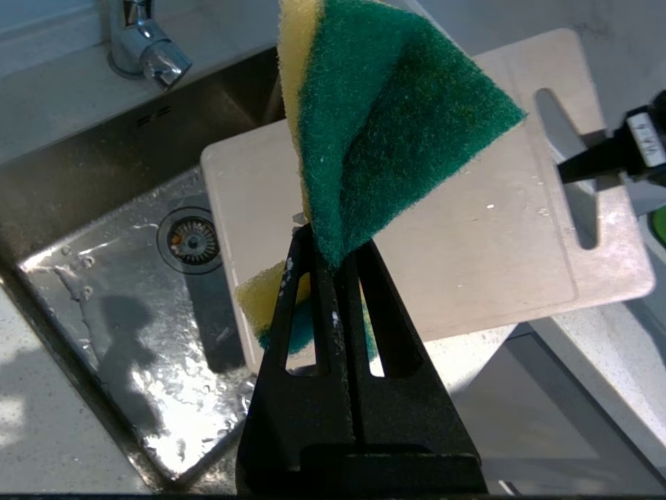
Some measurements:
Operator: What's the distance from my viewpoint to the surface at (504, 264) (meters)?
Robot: 0.428 meters
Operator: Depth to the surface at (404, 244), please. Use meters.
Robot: 0.432 meters
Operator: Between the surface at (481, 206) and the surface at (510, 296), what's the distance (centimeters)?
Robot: 8.7 centimeters
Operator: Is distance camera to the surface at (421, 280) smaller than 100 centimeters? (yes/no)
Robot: yes
